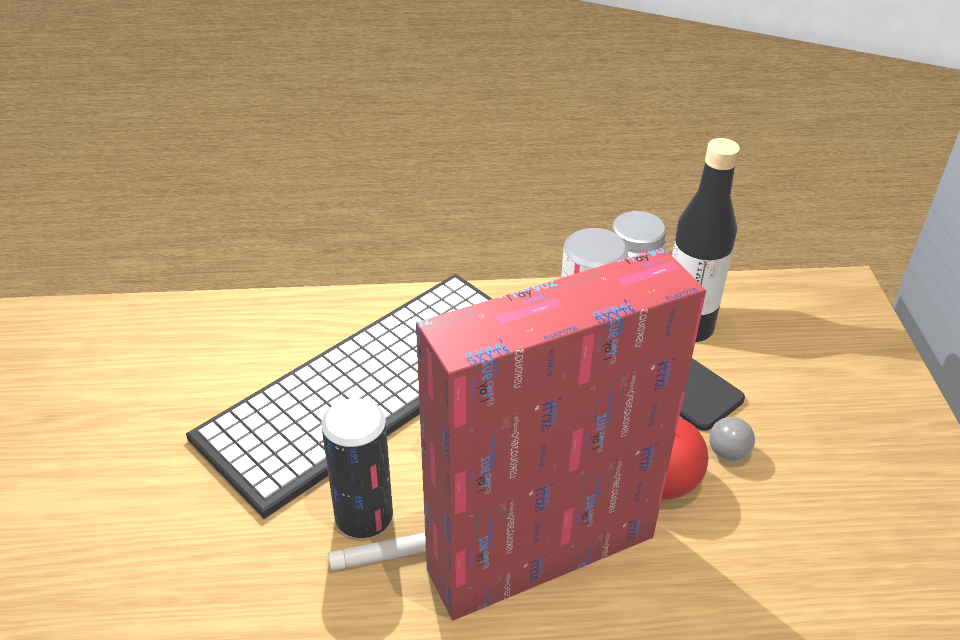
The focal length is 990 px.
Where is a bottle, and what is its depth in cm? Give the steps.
Pixel: (710, 230)
Edge pixels: (676, 232), (733, 245)
Size in the image = √((733 − 676)² + (245 − 232)²) = 58 px
Physical size ≈ 5.8 cm
Distance from the camera = focal length × physical size ÷ size in the image = 990 × 5.8 ÷ 58 = 99.0 cm
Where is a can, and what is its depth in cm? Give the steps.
Pixel: (358, 467)
Edge pixels: (328, 472), (388, 464)
Size in the image = √((388 − 328)² + (472 − 464)²) = 61 px
Physical size ≈ 5.0 cm
Distance from the camera = focal length × physical size ÷ size in the image = 990 × 5.0 ÷ 61 = 81.1 cm
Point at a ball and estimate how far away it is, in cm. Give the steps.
Pixel: (732, 439)
Edge pixels: (709, 439), (754, 439)
Size in the image = 754 − 709 = 45 px
Physical size ≈ 4.1 cm
Distance from the camera = focal length × physical size ÷ size in the image = 990 × 4.1 ÷ 45 = 90.2 cm
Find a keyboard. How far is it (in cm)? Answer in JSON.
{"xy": [292, 407], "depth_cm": 98.9}
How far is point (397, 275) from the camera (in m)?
2.299
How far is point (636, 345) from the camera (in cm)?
70.2
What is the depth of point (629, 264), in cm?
71.7
